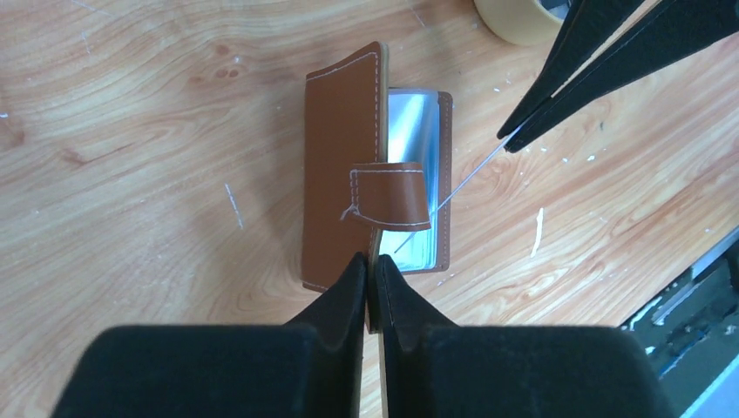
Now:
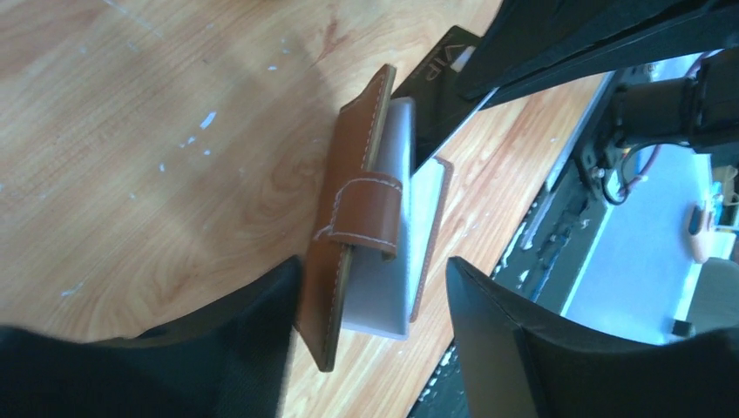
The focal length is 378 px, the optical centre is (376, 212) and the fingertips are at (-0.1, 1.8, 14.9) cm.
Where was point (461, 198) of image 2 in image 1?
[604, 244]
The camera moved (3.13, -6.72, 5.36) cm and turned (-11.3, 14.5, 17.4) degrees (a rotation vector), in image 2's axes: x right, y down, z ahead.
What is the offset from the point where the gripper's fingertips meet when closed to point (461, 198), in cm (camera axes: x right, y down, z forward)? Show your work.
Same point in image 1: (604, 244)
Lens distortion: small
Corrected for the turn = (604, 244) rotated by (11.3, -14.5, -17.4) degrees = (481, 120)
Parallax in y = 120 - 198 = -78 px
Pixels from centre = 120 - 212 = -92 px
Depth = (focal length · move down - pixels from centre · move ahead) / parallax = (378 · (-6.72) - (-92) · 5.36) / (-78) = (-2540.16 - (-493.12)) / (-78) = -2047.04 / (-78) = 26.2 cm
Right of the camera = (x - centre x) · depth / focal length = (461 - 376) · 26.2 / 378 = 5.9 cm
Down from the camera = (y - centre y) · depth / focal length = (198 - 212) · 26.2 / 378 = -1.0 cm
From the fingertips = (right, down, depth) - fingertips = (5.9, -1.0, 26.2) - (-0.1, 1.8, 14.9) = (6.0, -2.8, 11.3) cm
Is that point where the fingertips would close? no
